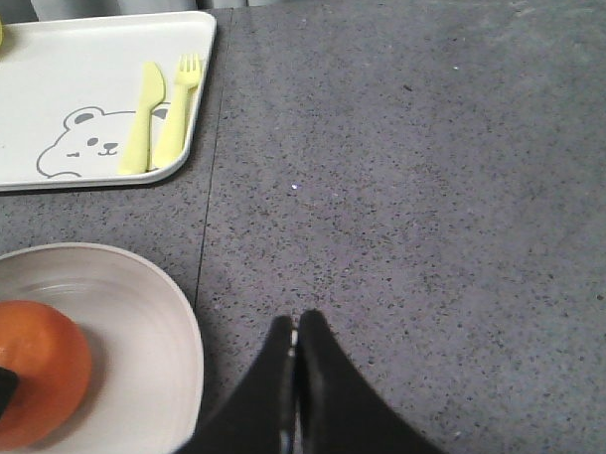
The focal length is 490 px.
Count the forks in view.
There is one fork in view.
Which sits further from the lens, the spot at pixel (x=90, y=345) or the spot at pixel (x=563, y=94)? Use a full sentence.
Of the pair the spot at pixel (x=563, y=94) and the spot at pixel (x=90, y=345), the one farther out is the spot at pixel (x=563, y=94).
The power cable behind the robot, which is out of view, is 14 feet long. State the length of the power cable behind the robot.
The power cable is 14 feet long.
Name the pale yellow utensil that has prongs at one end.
It is a fork.
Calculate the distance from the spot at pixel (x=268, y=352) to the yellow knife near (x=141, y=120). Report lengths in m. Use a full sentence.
From the spot at pixel (x=268, y=352) to the yellow knife near (x=141, y=120) it is 0.375 m.
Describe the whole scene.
A dark speckled surface holds a white board with a bear face printed on it, and a pale yellow knife and fork lie on the board. Below it, a round beige plate holds a rounded orange-red object, partly cut off by the left edge. Dark gripper parts are visible at the bottom of the view.
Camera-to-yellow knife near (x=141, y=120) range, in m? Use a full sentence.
The scene depth at the yellow knife near (x=141, y=120) is 0.425 m.
